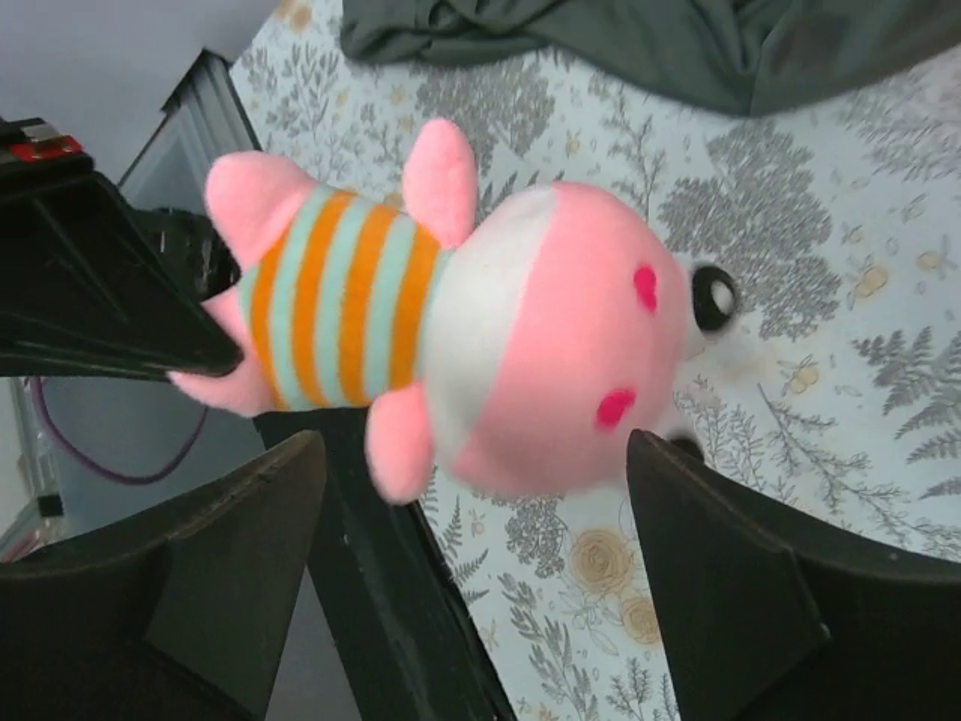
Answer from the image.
Are my jaws positioned on the left of the striped shirt at (335, 301)? True or false?
False
If you use the doll as a reference, is the striped shirt at (335, 301) on the left or the right in the photo?
Left
In the picture, does the path from the doll to the green cloth at (726, 56) go down or up?
Up
Which way must the striped shirt at (335, 301) move to reach the green cloth at (726, 56), left or right?
Right
Would you say the striped shirt at (335, 301) is farther from the viewer than the green cloth at (726, 56), or closer to the viewer?
Closer
If the robot picked up the doll and carried it to the green cloth at (726, 56), would that object end up farther from the camera or closer to it than where it started?
Farther
